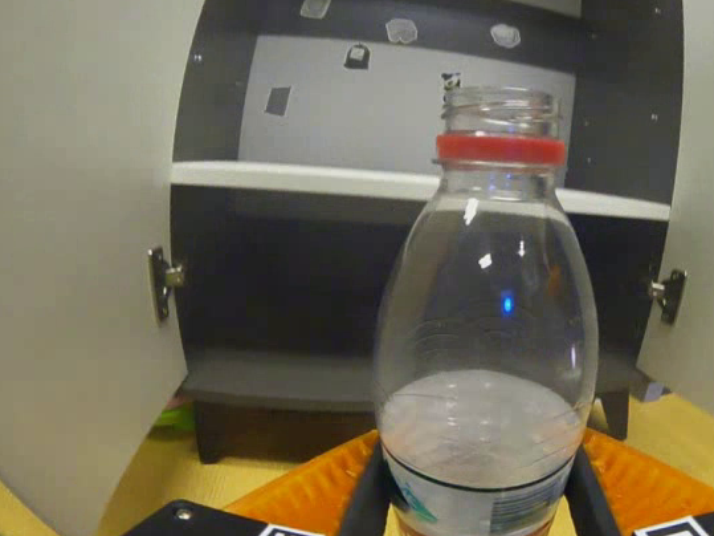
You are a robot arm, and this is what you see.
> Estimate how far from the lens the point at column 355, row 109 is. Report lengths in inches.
The camera is 22.6 inches from the point at column 355, row 109.
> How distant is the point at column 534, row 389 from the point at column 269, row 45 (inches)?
Approximately 24.5 inches.
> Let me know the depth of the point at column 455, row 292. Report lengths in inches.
Estimated at 3.4 inches.
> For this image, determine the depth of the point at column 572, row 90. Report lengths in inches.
It's 22.0 inches away.
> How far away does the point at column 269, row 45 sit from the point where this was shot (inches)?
The depth is 21.0 inches.
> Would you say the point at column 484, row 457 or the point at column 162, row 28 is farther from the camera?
It's the point at column 162, row 28.
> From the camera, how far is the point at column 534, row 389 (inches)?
3.3 inches or so.
